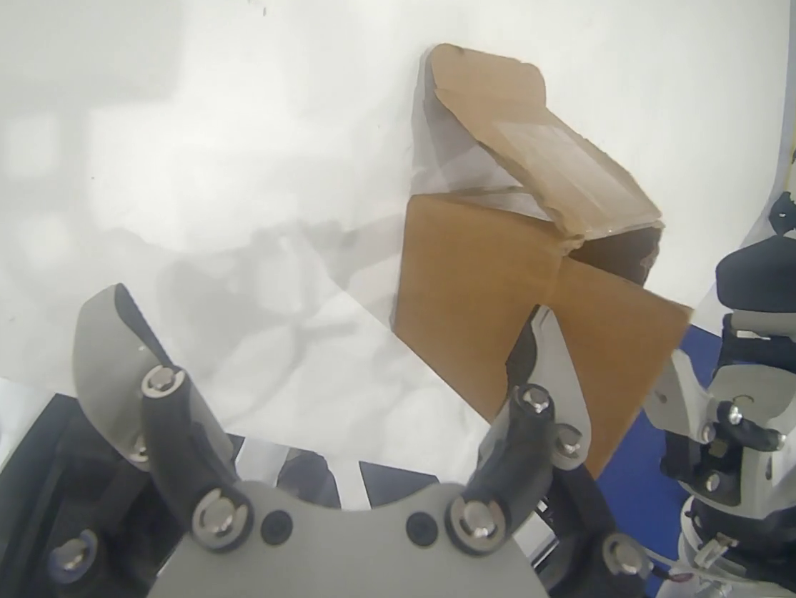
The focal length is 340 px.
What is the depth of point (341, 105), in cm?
13.4
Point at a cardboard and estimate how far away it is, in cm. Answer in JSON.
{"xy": [478, 267], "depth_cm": 14.0}
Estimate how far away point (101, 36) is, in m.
0.09
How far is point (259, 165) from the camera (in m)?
0.13
